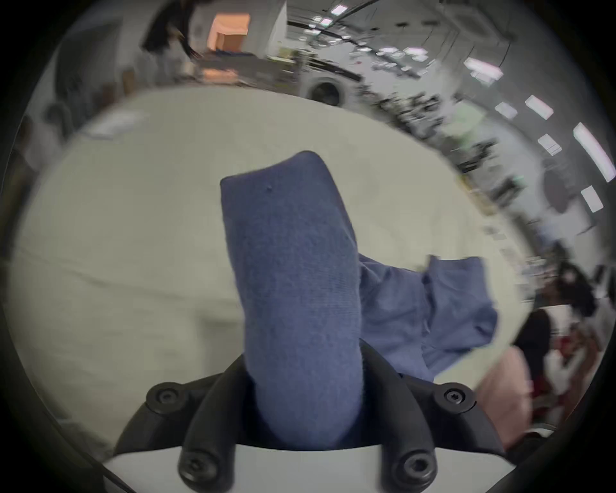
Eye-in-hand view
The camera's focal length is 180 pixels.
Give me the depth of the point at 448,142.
I'd estimate 388.3 centimeters.

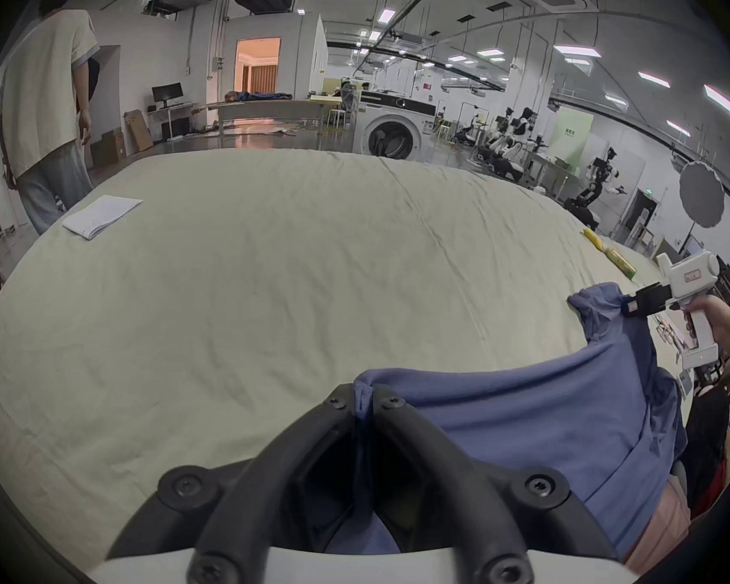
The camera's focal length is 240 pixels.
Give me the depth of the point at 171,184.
I'd estimate 43.3 centimeters.

